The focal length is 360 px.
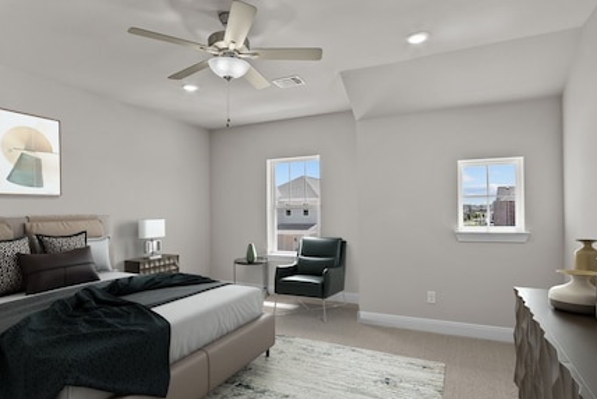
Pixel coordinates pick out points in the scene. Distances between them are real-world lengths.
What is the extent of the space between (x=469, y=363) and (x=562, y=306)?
5.11ft

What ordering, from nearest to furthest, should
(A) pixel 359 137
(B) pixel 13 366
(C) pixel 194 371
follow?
(B) pixel 13 366, (C) pixel 194 371, (A) pixel 359 137

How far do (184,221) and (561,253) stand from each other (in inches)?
184

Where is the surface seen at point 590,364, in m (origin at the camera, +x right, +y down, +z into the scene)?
(0.98, 0.56, 1.24)

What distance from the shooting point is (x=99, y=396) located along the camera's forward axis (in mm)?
1711

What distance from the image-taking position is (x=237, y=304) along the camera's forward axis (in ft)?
9.19

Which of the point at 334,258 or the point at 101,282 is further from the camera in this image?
the point at 334,258

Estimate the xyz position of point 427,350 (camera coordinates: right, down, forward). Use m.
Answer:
(1.21, 1.44, 3.44)

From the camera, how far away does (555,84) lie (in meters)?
3.45

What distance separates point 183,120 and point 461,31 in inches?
155

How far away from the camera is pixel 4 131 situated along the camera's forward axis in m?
3.32

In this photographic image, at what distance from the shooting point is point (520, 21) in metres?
2.70

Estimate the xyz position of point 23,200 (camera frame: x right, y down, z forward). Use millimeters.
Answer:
(-2703, 11, 3479)

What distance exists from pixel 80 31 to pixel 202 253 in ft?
12.3

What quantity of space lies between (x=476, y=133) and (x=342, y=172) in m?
1.80

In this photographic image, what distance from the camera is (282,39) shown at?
293 cm

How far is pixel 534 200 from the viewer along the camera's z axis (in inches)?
145

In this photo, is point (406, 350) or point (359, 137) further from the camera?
point (359, 137)

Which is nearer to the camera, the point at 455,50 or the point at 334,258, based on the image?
the point at 455,50

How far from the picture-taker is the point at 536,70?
330cm

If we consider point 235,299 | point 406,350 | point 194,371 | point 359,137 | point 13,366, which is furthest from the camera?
point 359,137

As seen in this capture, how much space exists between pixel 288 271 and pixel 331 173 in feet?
5.03

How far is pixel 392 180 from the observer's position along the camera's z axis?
13.9 ft
